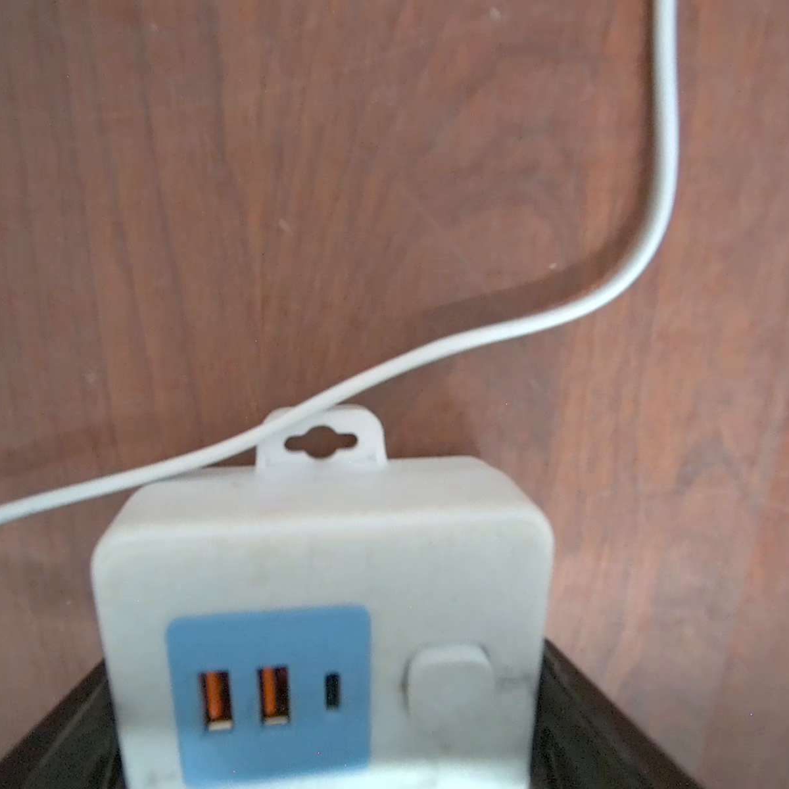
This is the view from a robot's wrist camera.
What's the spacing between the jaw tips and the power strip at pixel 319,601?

1.5 in.

